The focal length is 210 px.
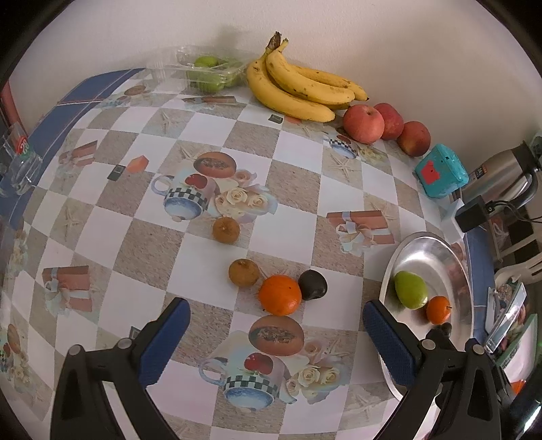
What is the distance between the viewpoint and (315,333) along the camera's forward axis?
188 mm

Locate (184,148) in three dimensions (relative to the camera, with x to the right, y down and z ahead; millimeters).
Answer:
(-117, -117, 233)

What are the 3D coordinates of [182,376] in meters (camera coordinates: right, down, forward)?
(-0.084, 0.125, 0.144)

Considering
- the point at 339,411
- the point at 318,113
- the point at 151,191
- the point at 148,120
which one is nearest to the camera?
the point at 339,411

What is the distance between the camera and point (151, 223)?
191 mm

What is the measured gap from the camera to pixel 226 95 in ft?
0.97

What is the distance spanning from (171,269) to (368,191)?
0.879 feet

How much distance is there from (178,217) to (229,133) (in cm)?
13.8

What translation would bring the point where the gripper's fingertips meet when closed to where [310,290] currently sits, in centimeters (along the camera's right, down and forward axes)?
(3.3, 1.3, 5.3)

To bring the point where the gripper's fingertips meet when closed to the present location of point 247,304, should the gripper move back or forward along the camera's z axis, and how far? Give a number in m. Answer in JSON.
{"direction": "forward", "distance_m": 0.055}

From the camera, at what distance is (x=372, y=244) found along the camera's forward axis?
9.45 inches

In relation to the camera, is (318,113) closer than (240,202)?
No

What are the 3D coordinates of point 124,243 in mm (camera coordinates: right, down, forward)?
(-156, 5, 177)

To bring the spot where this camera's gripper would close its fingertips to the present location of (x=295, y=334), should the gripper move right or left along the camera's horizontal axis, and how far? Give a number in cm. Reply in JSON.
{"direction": "right", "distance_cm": 2.0}

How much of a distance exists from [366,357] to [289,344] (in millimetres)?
93

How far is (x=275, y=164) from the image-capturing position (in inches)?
9.86

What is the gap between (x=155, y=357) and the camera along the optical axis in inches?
2.55

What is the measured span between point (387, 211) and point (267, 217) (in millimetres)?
175

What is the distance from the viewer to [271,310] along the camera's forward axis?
0.549 feet

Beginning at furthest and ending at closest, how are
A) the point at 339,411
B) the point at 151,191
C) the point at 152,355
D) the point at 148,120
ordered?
the point at 148,120 → the point at 151,191 → the point at 339,411 → the point at 152,355

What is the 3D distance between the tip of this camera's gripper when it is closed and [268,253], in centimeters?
8.0

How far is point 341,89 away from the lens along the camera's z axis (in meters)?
0.26

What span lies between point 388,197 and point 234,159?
22.9 cm

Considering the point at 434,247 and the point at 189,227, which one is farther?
the point at 434,247

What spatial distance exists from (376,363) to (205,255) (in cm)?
22.3

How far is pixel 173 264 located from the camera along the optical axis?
18.3 centimetres
